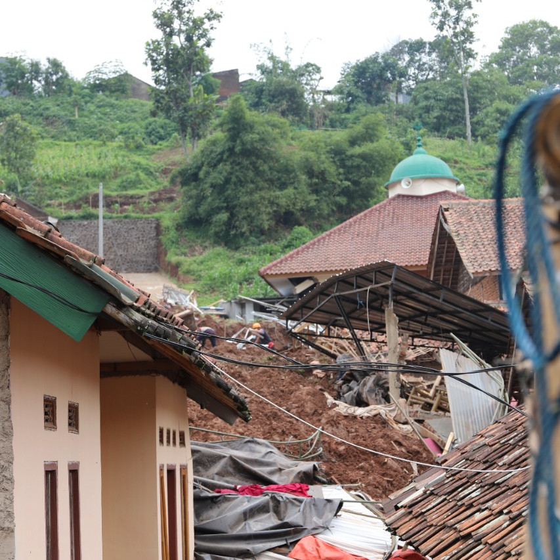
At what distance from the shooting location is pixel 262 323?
31344 mm

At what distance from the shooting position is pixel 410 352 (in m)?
23.9

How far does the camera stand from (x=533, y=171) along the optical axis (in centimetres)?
221

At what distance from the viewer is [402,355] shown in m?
23.0

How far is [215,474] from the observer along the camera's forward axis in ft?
45.8

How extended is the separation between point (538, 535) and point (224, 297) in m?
41.6

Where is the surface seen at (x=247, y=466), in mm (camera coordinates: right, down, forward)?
(-537, 3111, 14117)

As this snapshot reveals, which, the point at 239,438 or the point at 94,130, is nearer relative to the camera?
the point at 239,438

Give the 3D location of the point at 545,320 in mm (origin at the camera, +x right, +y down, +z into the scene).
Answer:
(687, 105, 2188)

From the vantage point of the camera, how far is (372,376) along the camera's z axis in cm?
2108

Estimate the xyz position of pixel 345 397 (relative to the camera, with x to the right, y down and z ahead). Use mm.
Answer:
(1633, 2923, 21047)

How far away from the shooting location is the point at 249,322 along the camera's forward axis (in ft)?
105

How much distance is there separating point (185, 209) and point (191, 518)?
4182 cm

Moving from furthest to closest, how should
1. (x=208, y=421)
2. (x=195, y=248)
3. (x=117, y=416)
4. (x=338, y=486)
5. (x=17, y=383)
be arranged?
(x=195, y=248)
(x=208, y=421)
(x=338, y=486)
(x=117, y=416)
(x=17, y=383)

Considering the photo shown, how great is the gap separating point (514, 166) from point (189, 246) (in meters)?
33.9

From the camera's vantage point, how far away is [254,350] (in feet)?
86.8

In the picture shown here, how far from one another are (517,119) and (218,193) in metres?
48.9

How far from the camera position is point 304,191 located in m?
51.5

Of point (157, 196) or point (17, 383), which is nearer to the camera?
point (17, 383)

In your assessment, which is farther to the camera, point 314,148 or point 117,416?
point 314,148

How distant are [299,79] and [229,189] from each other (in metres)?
26.8

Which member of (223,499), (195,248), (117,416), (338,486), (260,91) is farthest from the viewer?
(260,91)

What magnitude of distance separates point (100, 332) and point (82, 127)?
6792 centimetres
